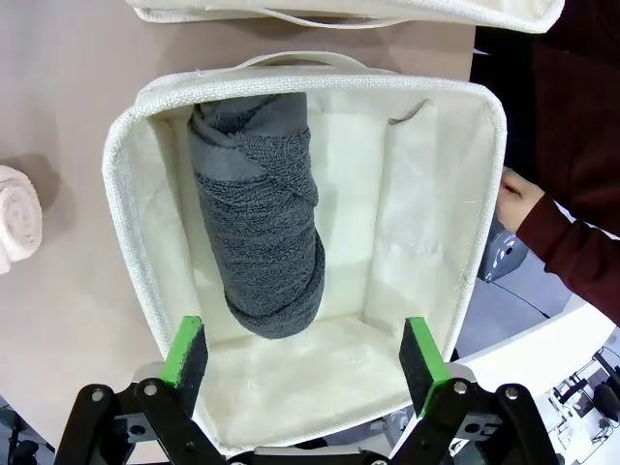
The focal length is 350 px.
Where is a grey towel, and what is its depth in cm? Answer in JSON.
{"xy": [250, 140], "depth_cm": 16.6}
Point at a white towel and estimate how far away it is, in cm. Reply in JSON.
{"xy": [20, 207], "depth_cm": 18.6}
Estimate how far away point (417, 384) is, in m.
0.11
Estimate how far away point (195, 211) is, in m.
0.27
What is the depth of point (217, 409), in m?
0.28
